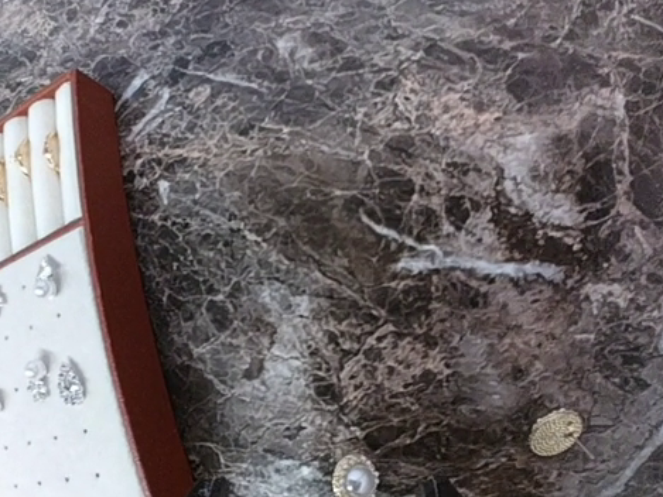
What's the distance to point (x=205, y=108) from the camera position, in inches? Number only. 6.3
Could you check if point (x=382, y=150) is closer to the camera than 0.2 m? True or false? true
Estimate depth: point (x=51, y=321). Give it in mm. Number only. 137
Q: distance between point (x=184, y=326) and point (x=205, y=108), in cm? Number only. 7.5
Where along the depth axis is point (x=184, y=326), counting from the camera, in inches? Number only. 5.9
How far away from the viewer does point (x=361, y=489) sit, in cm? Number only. 12.1
